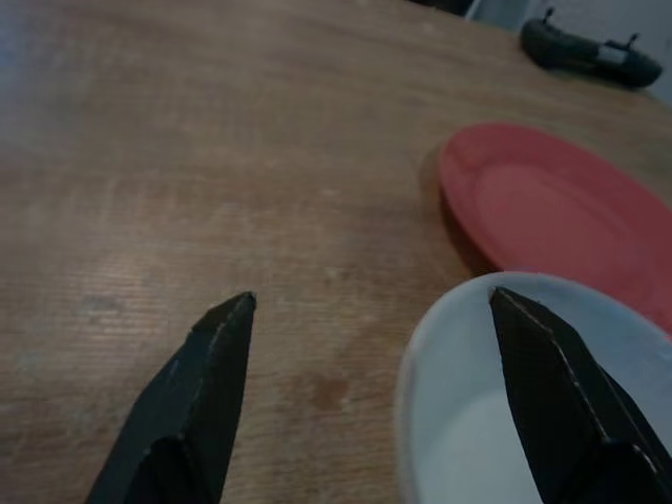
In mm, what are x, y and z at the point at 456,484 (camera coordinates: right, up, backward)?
(44, -88, -158)

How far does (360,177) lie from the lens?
0.875 ft

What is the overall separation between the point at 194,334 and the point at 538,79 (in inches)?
21.03

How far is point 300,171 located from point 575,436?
20.8cm

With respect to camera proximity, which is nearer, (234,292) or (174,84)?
(234,292)

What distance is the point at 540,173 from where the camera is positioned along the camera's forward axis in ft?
1.084

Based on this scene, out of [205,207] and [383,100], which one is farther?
[383,100]

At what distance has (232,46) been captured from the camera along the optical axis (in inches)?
12.86

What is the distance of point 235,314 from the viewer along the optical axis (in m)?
0.093

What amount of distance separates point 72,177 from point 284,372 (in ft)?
0.439

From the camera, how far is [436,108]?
1.191ft

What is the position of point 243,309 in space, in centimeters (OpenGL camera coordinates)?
(-2.2, -1.4, -9.8)

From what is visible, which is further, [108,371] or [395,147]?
[395,147]

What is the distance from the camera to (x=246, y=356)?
0.324ft

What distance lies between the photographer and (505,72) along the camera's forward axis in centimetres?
47.6

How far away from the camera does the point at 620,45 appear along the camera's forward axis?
1.832 ft

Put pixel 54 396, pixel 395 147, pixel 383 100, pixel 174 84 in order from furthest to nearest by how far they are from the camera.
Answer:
1. pixel 383 100
2. pixel 395 147
3. pixel 174 84
4. pixel 54 396

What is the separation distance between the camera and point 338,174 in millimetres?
262

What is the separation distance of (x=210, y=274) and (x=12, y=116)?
5.18 inches

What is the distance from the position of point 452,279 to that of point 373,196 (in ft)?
0.227

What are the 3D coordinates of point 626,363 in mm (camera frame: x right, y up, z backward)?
(122, -49, -178)

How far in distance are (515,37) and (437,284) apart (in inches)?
20.11

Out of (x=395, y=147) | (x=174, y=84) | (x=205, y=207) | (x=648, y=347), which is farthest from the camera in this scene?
(x=395, y=147)
